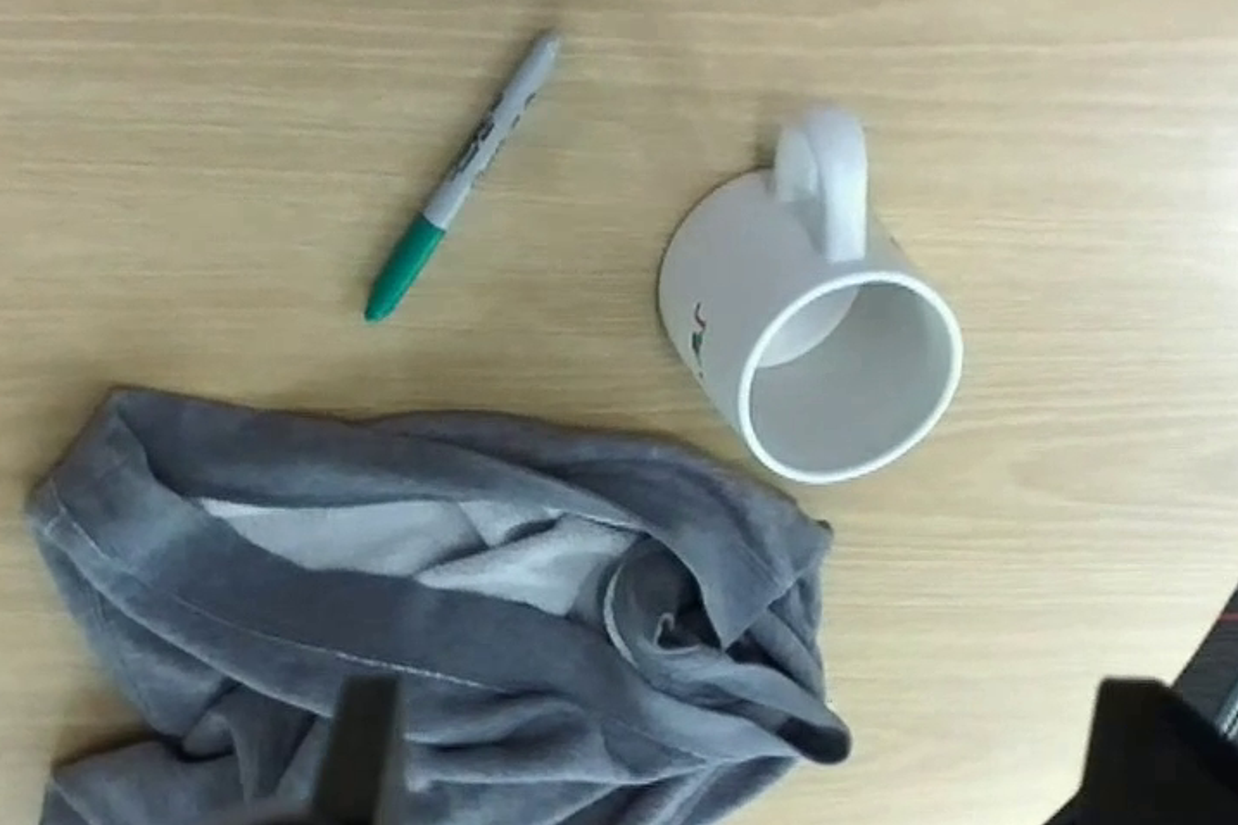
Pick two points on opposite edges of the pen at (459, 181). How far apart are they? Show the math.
True span ≈ 13.3 cm
Edge pixels: (368, 318), (557, 35)
Apparent span = √((557 − 368)² + (318 − 35)²) = 340 px
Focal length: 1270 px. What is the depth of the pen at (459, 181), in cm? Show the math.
Depth = focal length × true span ÷ apparent span = 1270 × 13.3 ÷ 340 = 49.7 cm
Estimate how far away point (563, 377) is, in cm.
57.3
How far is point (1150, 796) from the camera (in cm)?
14.3
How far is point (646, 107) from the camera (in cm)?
50.9
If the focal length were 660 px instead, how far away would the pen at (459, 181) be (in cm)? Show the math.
Depth = focal length × true span ÷ apparent span = 660 × 13.3 ÷ 340 = 25.8 cm
